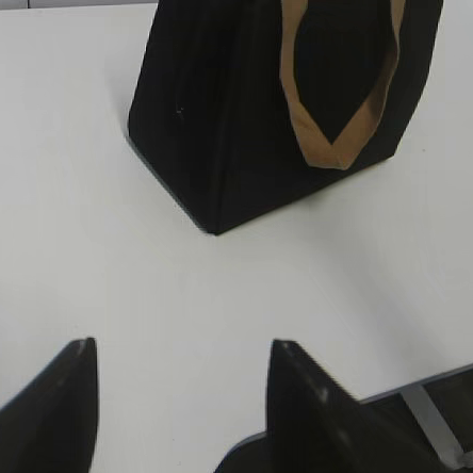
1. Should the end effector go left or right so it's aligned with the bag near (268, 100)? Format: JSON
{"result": "right"}
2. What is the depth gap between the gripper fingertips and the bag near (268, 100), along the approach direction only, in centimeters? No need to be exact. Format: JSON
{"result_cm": 30}
